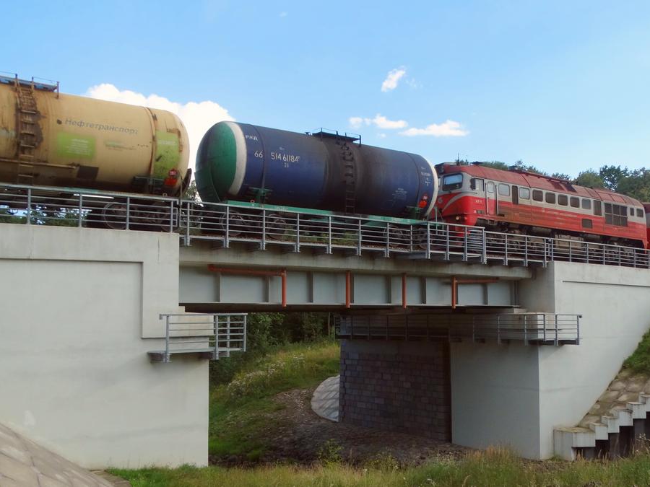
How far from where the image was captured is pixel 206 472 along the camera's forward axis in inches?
552

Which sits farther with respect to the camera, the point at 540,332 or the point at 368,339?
the point at 368,339

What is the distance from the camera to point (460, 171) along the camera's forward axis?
25.4m

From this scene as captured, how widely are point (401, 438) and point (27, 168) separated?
16.8 metres

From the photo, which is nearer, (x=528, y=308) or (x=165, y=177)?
(x=165, y=177)

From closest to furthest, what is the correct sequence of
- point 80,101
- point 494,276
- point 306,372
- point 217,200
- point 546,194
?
1. point 80,101
2. point 217,200
3. point 494,276
4. point 546,194
5. point 306,372

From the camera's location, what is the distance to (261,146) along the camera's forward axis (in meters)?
19.0

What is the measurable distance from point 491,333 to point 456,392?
2.91m

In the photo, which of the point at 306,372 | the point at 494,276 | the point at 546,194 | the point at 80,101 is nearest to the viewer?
the point at 80,101

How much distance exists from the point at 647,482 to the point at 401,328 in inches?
654

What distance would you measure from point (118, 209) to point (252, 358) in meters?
27.3

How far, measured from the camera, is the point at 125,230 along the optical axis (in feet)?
49.1

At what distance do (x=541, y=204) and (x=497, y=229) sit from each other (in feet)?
8.40

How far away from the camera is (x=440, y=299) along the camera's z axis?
22.1 m

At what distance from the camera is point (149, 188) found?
16.8m

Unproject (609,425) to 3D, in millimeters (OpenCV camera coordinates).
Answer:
(9118, 5846, 21682)

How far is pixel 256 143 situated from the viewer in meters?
18.9

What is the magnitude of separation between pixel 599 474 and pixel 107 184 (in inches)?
482

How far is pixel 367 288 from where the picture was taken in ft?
67.3

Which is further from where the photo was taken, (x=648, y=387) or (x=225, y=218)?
(x=648, y=387)

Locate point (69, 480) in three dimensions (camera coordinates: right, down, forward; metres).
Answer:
(-3.93, 3.66, 10.89)

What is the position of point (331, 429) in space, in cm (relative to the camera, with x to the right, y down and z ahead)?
(26, 763, 2828)

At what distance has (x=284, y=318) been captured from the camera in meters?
50.6
